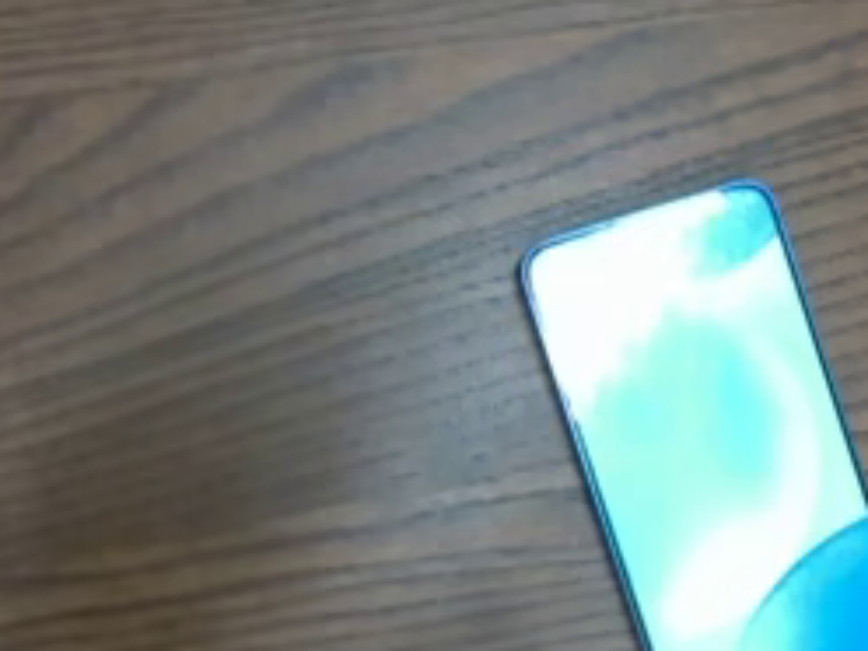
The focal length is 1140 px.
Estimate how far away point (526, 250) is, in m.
0.32
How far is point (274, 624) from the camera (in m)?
0.30
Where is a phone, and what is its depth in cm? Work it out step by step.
Location: (663, 288)
Opposite edges: (599, 523), (849, 442)
Size in the image = √((849 − 599)² + (523 − 442)²) = 263 px
Physical size ≈ 7.5 cm
Distance = focal length × physical size / size in the image = 1140 × 7.5 / 263 = 32.5 cm
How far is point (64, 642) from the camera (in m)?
0.29
